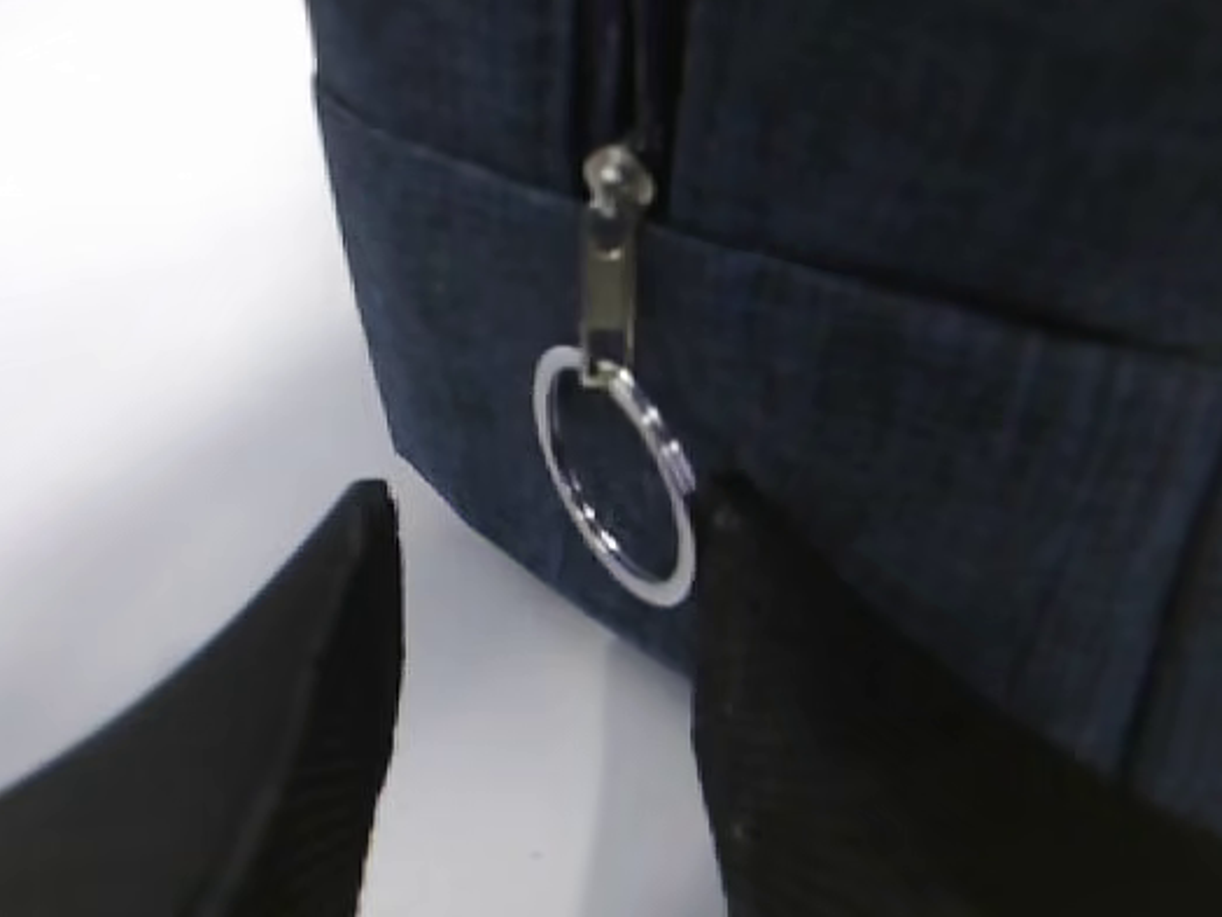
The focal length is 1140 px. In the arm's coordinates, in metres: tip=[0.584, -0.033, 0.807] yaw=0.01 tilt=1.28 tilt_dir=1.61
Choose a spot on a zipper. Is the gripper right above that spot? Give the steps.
Zipper: pixel (609, 253)
Where the gripper would land: (571, 798)
Gap right in the image ≈ 0.009 m
Gap up in the image ≈ 0.015 m
Image right, in the arm's axes = (cos(yaw), sin(yaw)) = (cos(0.01), sin(0.01)) = (1.000, 0.010)
Image up, in the arm's axes = (-sin(yaw), cos(yaw)) = (-0.010, 1.000)
Move = gap right × image right + gap up × image up = 0.009 × (1.000, 0.010) + 0.015 × (-0.010, 1.000) = (0.009, 0.015) m
Target = tip + move = (0.584, -0.033) + (0.009, 0.015) = (0.593, -0.018) m
Distance to move = √(0.009² + 0.015²) = 0.017 m
Lined up (within 0.02 m)? 0.017 < 0.02, so yes
